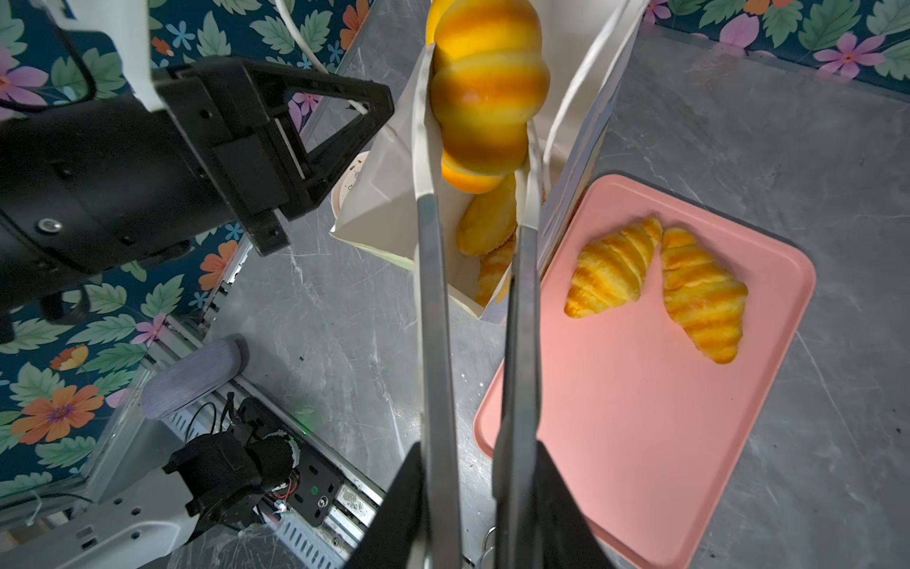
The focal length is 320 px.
The pink tray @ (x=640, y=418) on the left side of the tool? Yes or no?
no
How far from the tips of my gripper is the ridged croissant? No need to be exact.
0.11 m
Tool tip moves 0.4 m along its heading. Still short of the pink tray afterwards? Yes or no?
no
